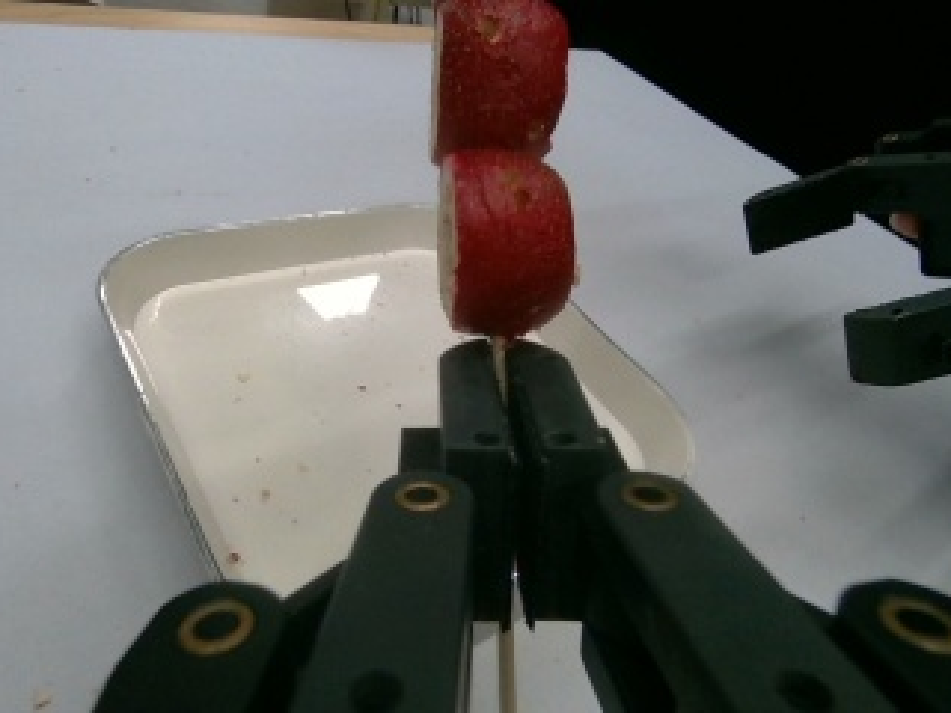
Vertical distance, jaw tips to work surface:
72 millimeters
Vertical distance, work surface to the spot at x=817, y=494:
0 millimeters
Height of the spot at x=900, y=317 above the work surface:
76 millimeters
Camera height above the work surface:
150 millimeters
